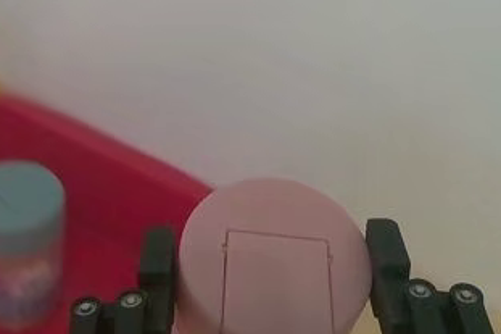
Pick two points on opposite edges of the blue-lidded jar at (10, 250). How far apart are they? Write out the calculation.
Actual size: about 8.9 cm
Endpoints: (10, 160), (10, 329)
Apparent size = 329 - 160 = 169 px
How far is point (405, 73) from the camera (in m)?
0.280
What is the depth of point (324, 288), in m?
0.157
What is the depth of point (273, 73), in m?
0.312
